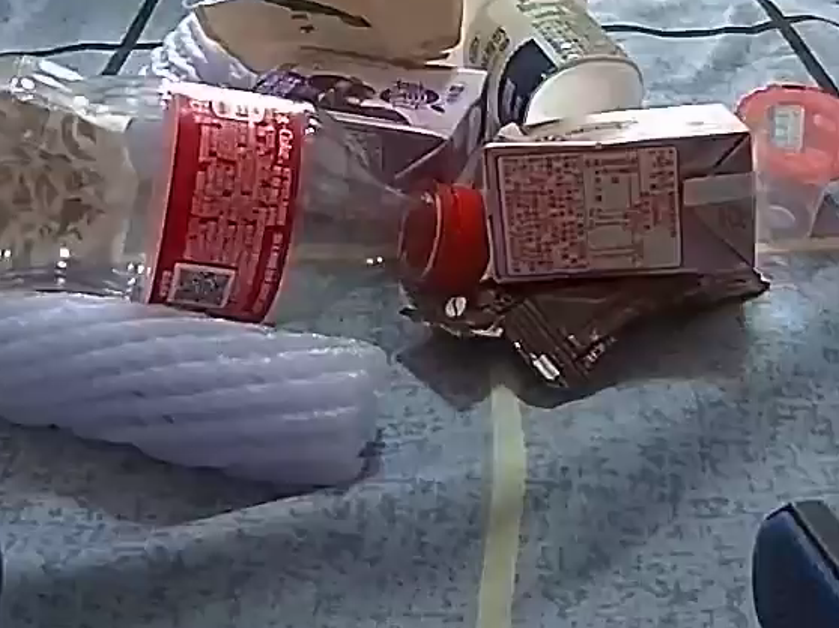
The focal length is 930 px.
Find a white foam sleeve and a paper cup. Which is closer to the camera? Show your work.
White foam sleeve: at (161, 391), depth ~ 19.9 cm
Paper cup: at (545, 53), depth ~ 29.3 cm
Compare the depths: 19.9 < 29.3
Closer: white foam sleeve
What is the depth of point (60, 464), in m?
0.210
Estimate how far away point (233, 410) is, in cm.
19.6
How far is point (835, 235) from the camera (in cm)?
28.3
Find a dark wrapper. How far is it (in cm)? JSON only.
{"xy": [567, 331], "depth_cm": 22.6}
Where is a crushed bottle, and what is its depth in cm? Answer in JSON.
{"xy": [146, 203], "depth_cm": 22.1}
